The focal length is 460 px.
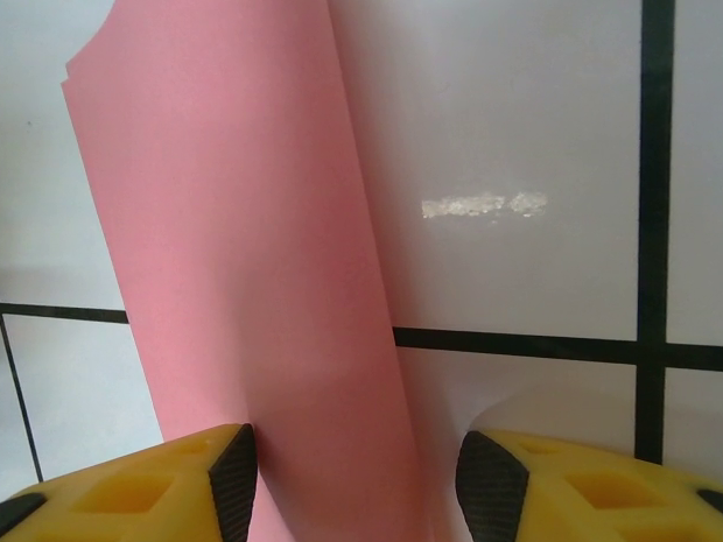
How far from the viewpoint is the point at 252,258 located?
0.082m

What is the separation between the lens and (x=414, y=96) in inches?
2.90

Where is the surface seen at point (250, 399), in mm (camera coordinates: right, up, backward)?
(-22, -25, -91)

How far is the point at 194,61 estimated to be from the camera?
0.080 metres

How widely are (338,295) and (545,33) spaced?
49 mm

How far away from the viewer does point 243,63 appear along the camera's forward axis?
7.4 centimetres

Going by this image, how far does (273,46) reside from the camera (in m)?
0.071

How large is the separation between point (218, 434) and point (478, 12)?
0.081m

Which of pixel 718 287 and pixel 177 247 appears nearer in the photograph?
pixel 718 287

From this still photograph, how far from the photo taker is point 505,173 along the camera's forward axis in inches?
2.76

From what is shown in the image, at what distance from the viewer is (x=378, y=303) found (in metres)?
0.078

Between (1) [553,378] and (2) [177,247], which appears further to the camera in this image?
(2) [177,247]

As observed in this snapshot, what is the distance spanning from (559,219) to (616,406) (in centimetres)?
3.0

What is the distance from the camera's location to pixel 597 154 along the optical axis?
2.52 inches

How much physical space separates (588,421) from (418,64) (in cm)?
6.2

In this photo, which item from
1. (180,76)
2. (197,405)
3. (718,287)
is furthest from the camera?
(197,405)

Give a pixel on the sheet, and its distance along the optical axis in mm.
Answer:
(241,247), 83 mm

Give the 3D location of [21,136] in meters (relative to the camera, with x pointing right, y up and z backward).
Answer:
(-0.092, 0.036, -0.123)
